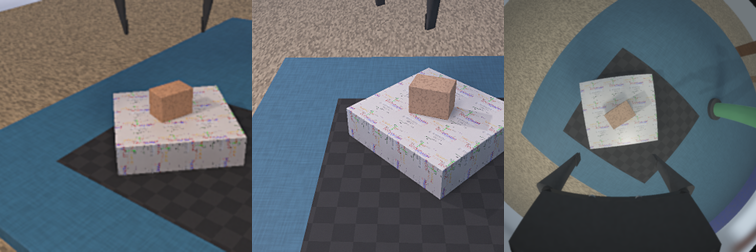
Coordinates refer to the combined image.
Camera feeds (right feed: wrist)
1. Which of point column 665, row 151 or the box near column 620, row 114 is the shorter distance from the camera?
The box near column 620, row 114
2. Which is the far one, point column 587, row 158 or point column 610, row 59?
Point column 587, row 158
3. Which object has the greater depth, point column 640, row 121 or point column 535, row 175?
Point column 535, row 175
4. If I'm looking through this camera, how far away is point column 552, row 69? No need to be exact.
Approximately 11 inches
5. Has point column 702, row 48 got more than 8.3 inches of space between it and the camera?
Yes
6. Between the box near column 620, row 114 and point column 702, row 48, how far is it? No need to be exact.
Approximately 18 inches
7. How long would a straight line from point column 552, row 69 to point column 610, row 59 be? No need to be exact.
Approximately 8 inches
